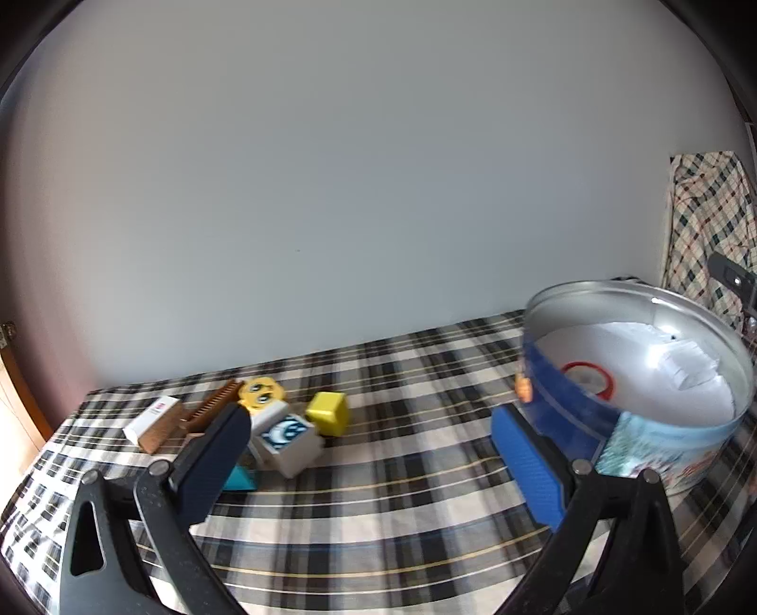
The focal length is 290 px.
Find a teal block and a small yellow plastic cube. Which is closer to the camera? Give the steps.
Teal block: at (240, 478), depth: about 17.7 cm
Small yellow plastic cube: at (327, 413), depth: about 22.5 cm
Comparison: 17.7 < 22.5
Closer: teal block
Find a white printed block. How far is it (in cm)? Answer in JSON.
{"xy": [287, 440], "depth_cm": 19.6}
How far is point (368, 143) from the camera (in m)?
0.31
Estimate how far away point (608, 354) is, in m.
0.24
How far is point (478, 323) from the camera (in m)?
0.38
